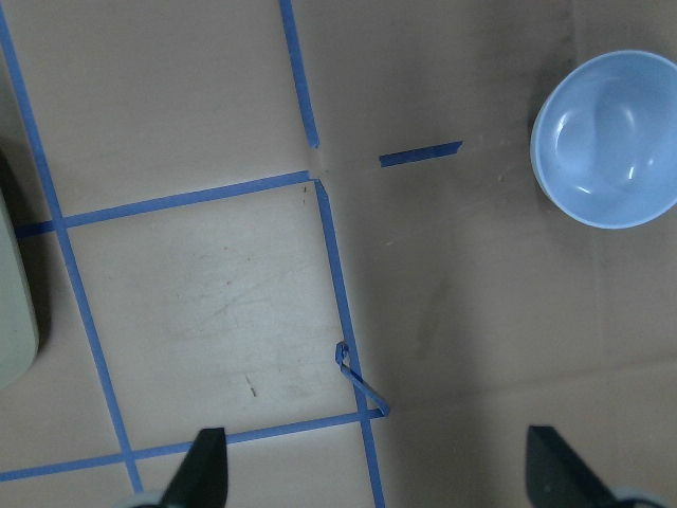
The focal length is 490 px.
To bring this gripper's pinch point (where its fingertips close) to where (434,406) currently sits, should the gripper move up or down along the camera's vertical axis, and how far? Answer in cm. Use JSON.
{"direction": "down", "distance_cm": 9.2}

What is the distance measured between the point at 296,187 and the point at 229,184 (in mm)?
61

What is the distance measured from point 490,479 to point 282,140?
1.285ft

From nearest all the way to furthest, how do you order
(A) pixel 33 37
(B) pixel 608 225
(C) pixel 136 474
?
(B) pixel 608 225, (A) pixel 33 37, (C) pixel 136 474

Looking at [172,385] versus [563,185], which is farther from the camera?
[172,385]

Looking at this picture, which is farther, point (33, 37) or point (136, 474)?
point (136, 474)

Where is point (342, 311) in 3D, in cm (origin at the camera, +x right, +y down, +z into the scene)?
(-0.1, 5.5, 46.1)

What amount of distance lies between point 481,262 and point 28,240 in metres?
0.418

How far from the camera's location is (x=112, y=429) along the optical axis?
48.4cm

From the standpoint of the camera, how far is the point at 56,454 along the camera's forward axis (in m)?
0.489

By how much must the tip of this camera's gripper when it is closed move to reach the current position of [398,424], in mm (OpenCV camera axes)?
(43, 111, 323)

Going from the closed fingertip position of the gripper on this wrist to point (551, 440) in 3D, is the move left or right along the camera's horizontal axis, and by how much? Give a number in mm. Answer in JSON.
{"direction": "right", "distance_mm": 45}

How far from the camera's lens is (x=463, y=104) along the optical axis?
42.6 cm

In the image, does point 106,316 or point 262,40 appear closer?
point 262,40

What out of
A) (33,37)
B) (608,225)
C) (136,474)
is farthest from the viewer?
(136,474)

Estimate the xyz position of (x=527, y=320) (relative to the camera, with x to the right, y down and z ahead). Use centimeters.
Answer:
(17.4, 6.3, 46.3)

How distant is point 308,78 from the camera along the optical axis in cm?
42.2

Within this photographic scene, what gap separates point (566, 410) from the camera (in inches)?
18.92

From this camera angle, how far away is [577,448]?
48.9 centimetres

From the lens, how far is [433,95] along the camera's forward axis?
0.425 metres

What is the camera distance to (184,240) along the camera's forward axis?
44.7cm

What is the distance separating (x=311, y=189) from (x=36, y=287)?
273 millimetres

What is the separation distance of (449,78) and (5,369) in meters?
0.471

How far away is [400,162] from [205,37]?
0.197 metres

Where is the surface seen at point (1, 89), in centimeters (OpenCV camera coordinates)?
(-29.6, -14.2, 42.2)

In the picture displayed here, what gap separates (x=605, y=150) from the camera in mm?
429

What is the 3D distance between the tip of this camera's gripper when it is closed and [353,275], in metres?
0.296
